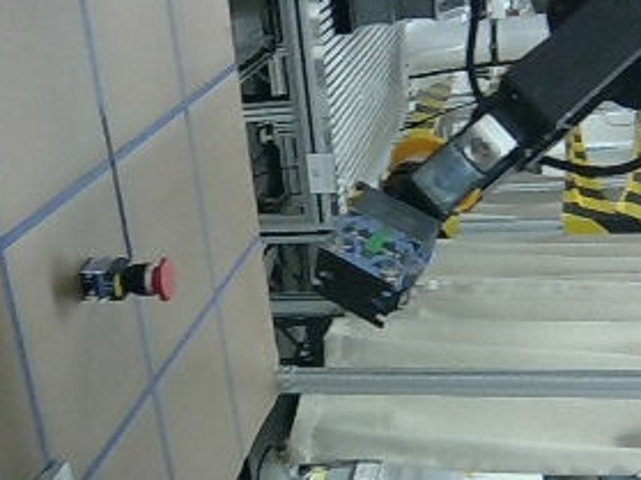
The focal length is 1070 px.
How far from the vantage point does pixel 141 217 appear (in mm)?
829

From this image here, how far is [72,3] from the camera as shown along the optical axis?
76.4 centimetres

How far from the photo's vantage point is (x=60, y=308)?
68.0cm

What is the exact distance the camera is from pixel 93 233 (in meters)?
0.75

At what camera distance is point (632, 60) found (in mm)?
473
